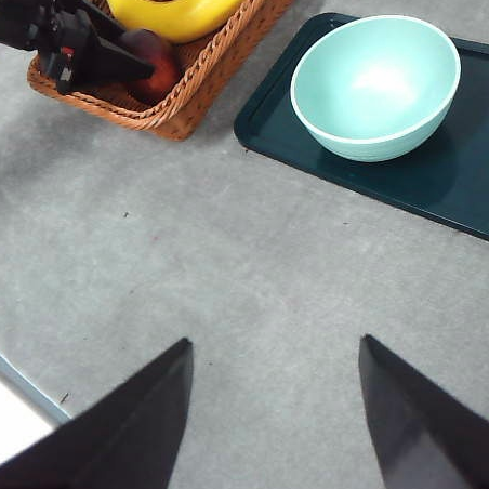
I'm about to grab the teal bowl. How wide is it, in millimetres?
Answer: roughly 121 millimeters
